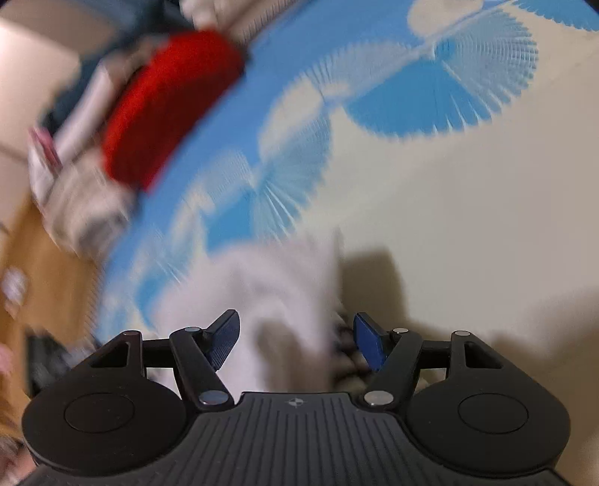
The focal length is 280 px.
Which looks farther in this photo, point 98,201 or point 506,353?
point 98,201

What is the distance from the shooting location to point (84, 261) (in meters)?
1.143

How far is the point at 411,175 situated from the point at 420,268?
89mm

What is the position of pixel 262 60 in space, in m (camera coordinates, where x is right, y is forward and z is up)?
(-0.104, 0.637, 0.536)

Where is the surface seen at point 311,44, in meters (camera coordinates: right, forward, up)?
(0.025, 0.476, 0.446)

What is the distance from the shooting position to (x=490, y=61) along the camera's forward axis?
0.195 m

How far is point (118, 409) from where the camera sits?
0.045 m

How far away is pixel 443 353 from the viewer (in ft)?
0.263

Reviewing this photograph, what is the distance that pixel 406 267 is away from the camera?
212 millimetres

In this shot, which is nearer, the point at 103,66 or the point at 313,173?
the point at 313,173

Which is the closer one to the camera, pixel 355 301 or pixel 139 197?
pixel 355 301

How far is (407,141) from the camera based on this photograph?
0.248m

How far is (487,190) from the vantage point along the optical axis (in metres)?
0.179

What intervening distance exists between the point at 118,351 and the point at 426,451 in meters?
0.092

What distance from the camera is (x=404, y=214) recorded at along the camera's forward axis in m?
0.228

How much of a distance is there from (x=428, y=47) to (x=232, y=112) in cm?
49.5

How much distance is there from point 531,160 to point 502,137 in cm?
3.6

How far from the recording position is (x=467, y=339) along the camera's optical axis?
8.1cm

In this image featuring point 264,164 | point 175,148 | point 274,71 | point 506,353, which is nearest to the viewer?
point 506,353

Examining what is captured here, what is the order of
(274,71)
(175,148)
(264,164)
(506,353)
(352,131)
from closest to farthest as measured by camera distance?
(506,353) → (352,131) → (264,164) → (274,71) → (175,148)

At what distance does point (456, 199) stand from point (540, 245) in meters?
0.079

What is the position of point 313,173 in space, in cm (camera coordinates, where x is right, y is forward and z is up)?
(1.6, 32.9, 9.6)

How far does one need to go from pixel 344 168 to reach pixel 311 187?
4.8 centimetres
